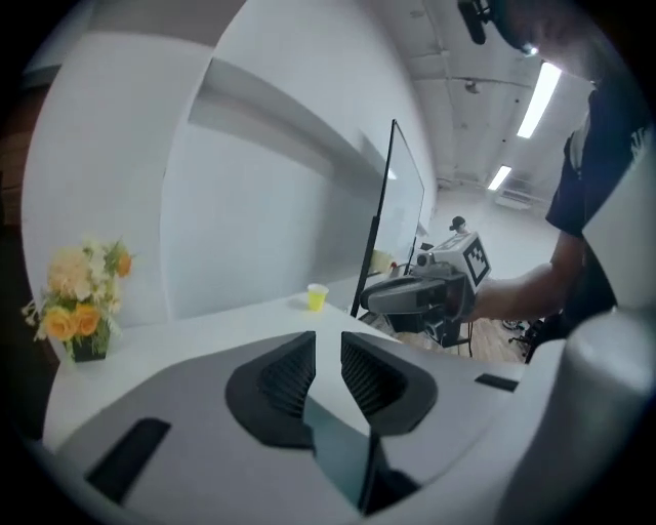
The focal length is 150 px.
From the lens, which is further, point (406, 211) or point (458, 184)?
point (458, 184)

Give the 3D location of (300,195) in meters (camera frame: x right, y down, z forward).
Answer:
(-0.126, -0.312, 0.710)

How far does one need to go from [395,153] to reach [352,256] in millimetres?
795

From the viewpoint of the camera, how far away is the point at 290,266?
79.0cm

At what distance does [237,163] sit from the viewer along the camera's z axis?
1.490ft

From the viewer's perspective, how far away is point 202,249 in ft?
1.488

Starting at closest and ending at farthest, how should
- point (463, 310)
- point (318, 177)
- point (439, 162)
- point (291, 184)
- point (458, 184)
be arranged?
point (463, 310), point (291, 184), point (318, 177), point (439, 162), point (458, 184)

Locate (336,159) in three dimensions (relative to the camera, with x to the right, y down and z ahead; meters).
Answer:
(0.056, -0.582, 0.804)

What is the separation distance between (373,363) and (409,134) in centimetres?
208.5

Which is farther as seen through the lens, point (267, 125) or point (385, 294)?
point (267, 125)

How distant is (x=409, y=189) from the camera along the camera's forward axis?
1055 millimetres

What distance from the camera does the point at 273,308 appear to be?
1.601 feet

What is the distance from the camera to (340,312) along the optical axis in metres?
0.545

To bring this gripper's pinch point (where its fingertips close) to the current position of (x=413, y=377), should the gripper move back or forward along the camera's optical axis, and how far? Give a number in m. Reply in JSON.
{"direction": "back", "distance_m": 0.060}

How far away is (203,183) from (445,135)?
360.2 cm

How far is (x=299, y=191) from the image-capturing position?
0.698 meters

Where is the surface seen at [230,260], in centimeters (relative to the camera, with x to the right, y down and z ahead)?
(-37.5, 0.4, 54.4)

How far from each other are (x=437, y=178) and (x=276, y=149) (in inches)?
193.90

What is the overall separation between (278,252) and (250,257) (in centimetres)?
13.8

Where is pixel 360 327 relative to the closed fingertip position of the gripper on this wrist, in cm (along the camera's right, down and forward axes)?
(9.9, 16.5, 35.9)

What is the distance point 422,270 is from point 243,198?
0.602 meters

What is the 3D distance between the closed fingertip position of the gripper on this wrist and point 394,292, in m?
0.092

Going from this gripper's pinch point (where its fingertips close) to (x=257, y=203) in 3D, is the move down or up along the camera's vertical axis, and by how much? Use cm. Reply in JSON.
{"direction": "up", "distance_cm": 27.8}

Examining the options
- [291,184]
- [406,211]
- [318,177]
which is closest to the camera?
[291,184]

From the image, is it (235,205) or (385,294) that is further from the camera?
(235,205)

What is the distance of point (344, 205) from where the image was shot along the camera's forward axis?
39.04 inches

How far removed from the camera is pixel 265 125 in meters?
0.467
